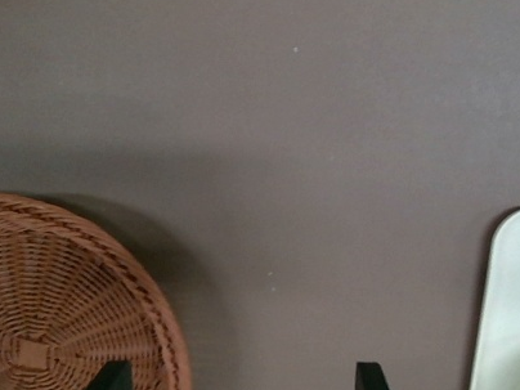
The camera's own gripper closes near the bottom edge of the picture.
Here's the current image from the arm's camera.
In 3D, how far are the fingertips from the basket near column 10, row 345? Round it. -> I estimate 36cm.
